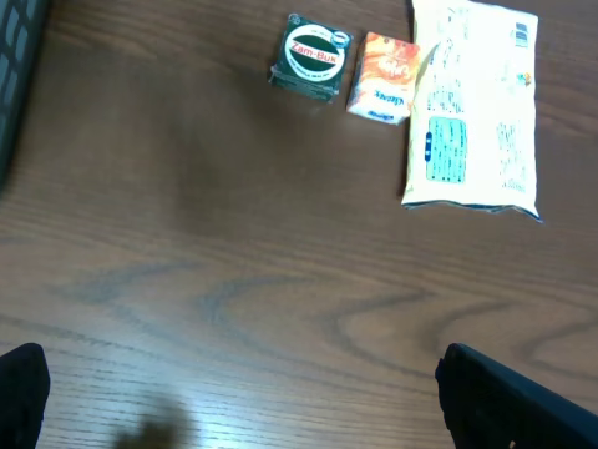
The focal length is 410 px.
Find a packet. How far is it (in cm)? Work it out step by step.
Location: (474, 111)
Opposite edges: (414, 104), (535, 111)
Size in pixels = sqrt((535 - 414)**2 + (111 - 104)**2) = 121 px
Real size ~ 11.6 cm
Depth = focal length * real size / size in pixels = 410 * 11.6 / 121 = 39.3 cm
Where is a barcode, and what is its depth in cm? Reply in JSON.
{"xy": [520, 33], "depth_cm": 37.7}
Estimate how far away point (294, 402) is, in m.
0.345
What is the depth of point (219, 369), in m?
0.341
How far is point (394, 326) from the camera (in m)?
0.364
